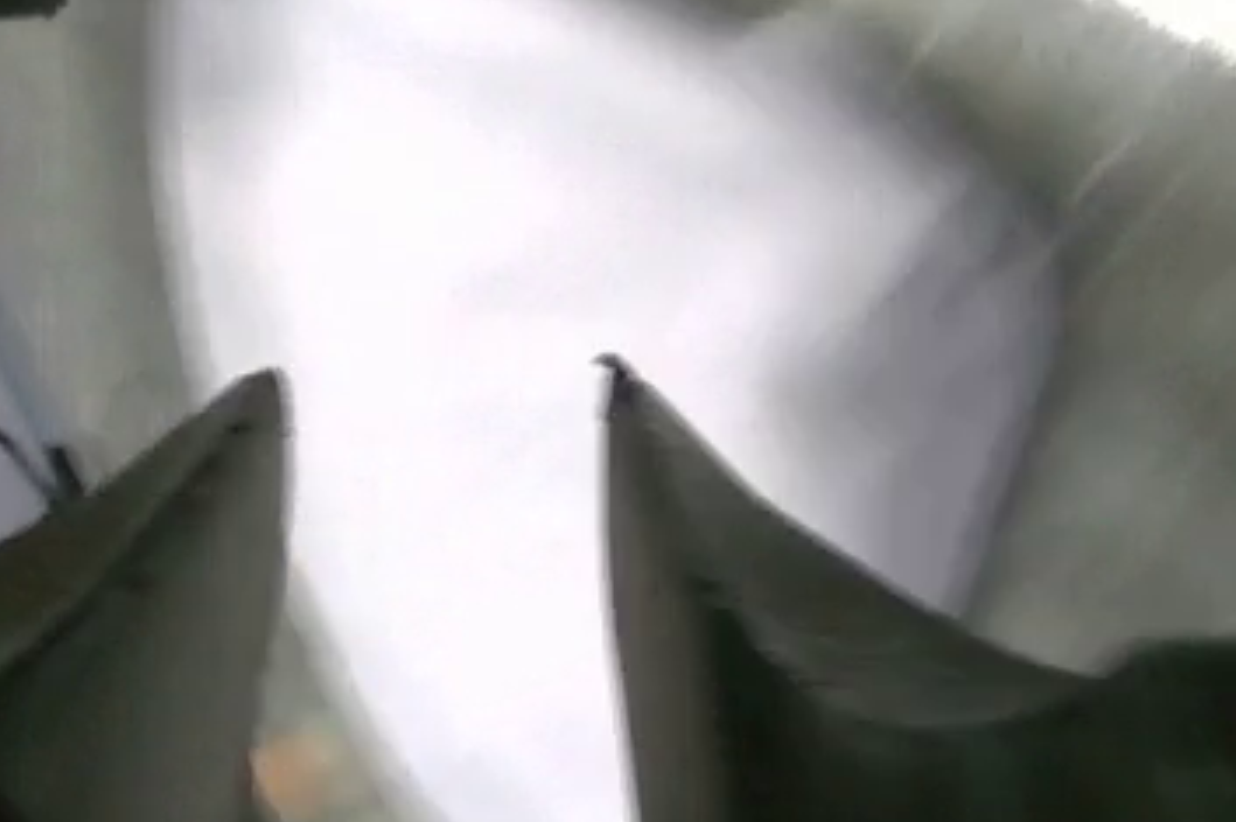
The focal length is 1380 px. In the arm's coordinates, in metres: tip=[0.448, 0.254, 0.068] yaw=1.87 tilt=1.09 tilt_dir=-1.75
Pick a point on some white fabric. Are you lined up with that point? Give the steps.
White fabric: pixel (456, 166)
Where the gripper would land, going straight down: (721, 320)
Offset right in the picture ≈ -0.065 m
Offset up in the picture ≈ -0.003 m
Picture right, in the arm's axes = (cos(yaw), sin(yaw)) = (cos(1.87), sin(1.87)) = (-0.295, 0.956)
Picture up, in the arm's axes = (-sin(yaw), cos(yaw)) = (-0.956, -0.295)
Move = offset right × picture right + offset up × picture up = -0.065 × (-0.295, 0.956) + (-0.003) × (-0.956, -0.295) = (0.022, -0.061) m
Target = tip + move = (0.448, 0.254) + (0.022, -0.061) = (0.470, 0.193) m
Length of the move = √(0.022² + (-0.061)²) = 0.065 m
Lined up (within 0.02 m)? 0.065 ≥ 0.02, so no
